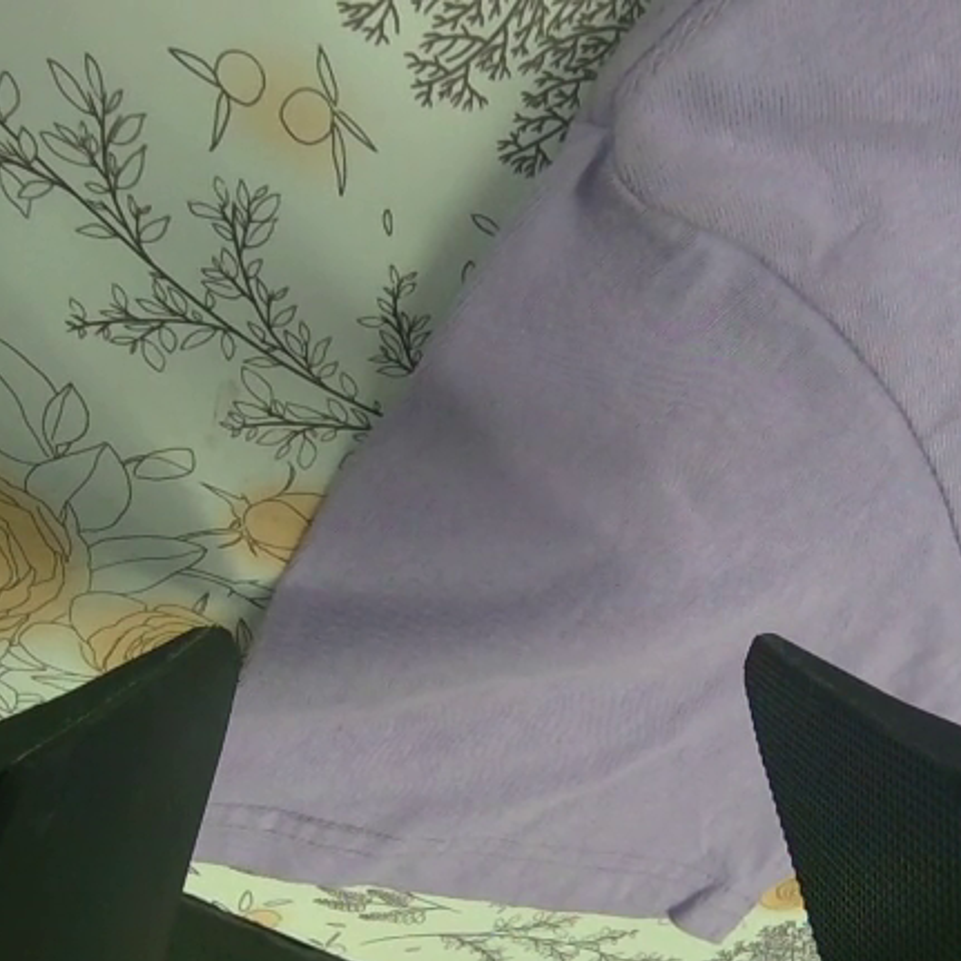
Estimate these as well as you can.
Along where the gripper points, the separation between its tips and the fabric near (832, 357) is 39mm.
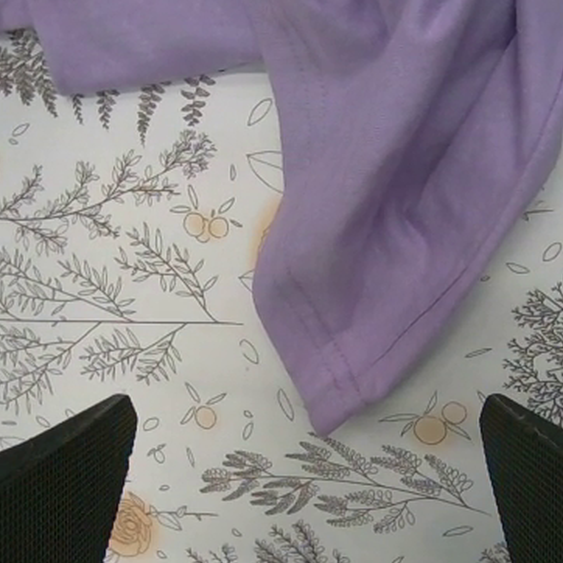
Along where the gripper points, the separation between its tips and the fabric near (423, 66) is 76mm.
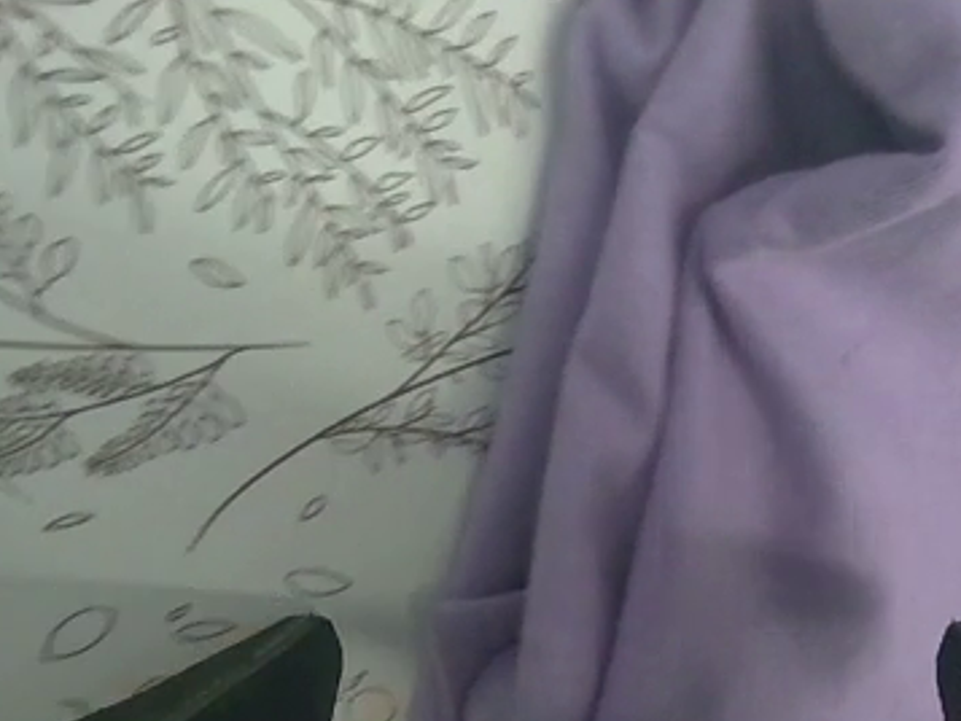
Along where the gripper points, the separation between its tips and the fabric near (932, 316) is 39mm.
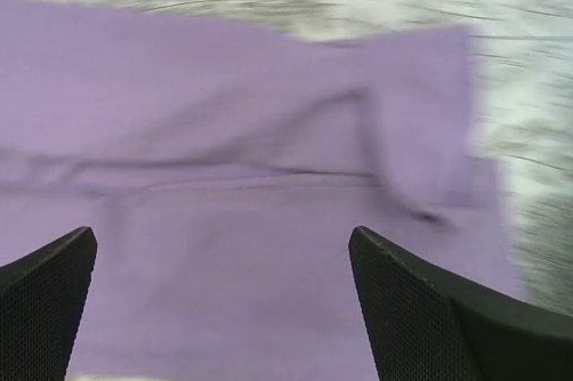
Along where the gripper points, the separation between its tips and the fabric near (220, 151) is 100mm.
